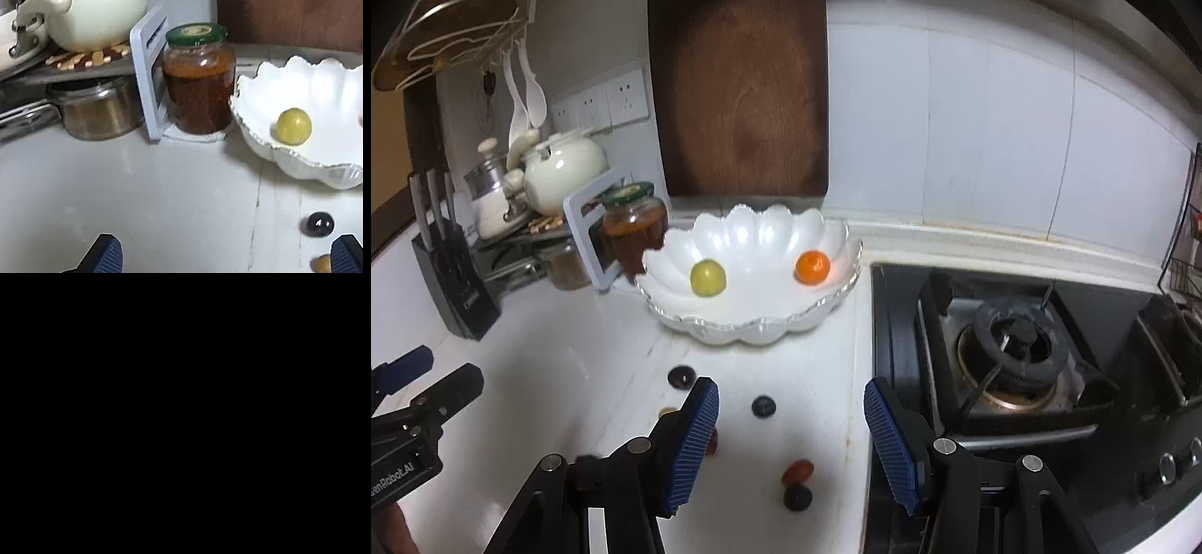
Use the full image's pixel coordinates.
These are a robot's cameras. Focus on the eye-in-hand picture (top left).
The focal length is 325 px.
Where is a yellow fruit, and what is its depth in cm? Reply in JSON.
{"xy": [294, 125], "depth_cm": 40.4}
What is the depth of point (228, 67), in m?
0.418
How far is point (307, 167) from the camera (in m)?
0.318
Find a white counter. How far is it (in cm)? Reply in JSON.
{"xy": [124, 216], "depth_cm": 34.9}
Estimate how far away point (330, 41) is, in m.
0.467
